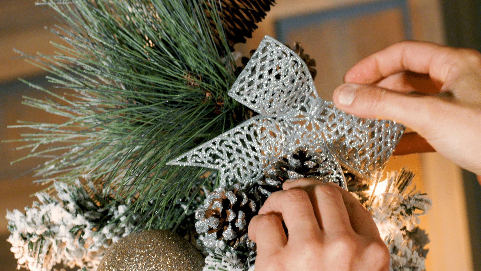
Tell me how long the silver glitter bow seen at x=292, y=124 is, end to end. Roughly 14.5 centimetres.
what is distance of the silver glitter bow seen at x=292, y=124 to the camera Roughly 23.1 centimetres.
